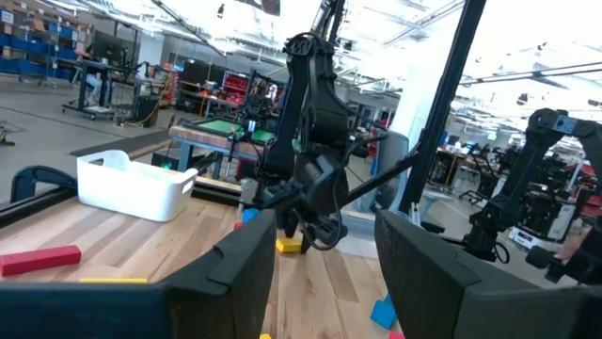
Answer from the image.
Q: In which direction, left or right, would the red bar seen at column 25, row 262 travel across the frame if it were brought toward the middle?
A: Right.
Q: Camera's-eye view: which sideways move, right or left, would carry the gripper clear of the red bar?
A: Right.
